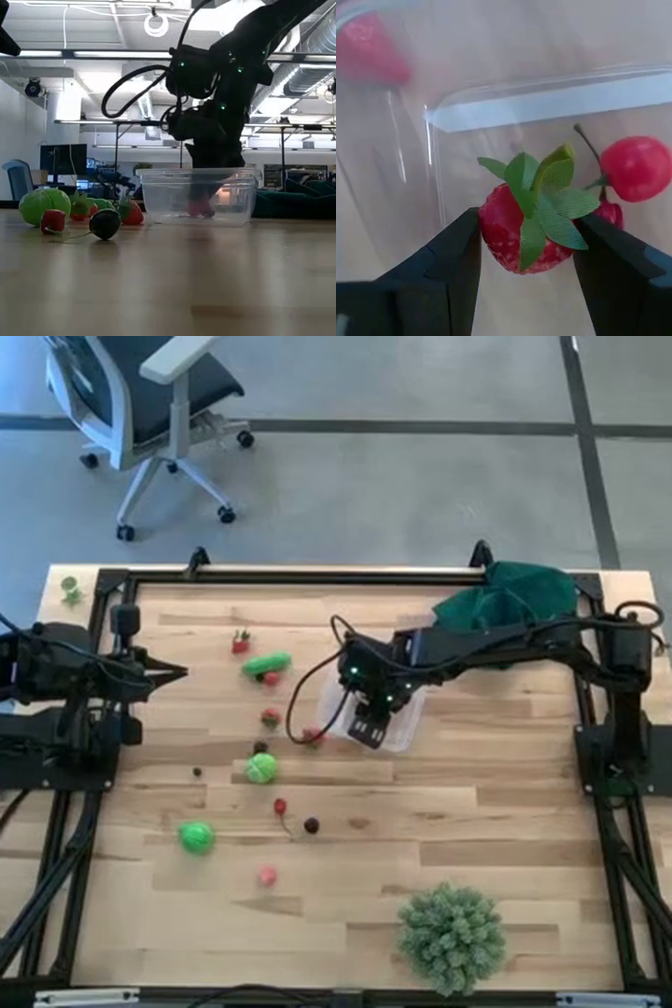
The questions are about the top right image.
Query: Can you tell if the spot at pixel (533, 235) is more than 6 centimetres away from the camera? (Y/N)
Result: Y
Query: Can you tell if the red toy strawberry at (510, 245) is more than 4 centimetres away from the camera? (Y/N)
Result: Y
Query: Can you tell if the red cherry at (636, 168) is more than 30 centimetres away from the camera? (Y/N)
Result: N
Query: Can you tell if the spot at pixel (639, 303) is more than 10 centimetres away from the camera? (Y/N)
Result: N
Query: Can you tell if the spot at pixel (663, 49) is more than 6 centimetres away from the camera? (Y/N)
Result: Y
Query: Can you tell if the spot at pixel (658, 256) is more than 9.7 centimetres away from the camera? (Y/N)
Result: N
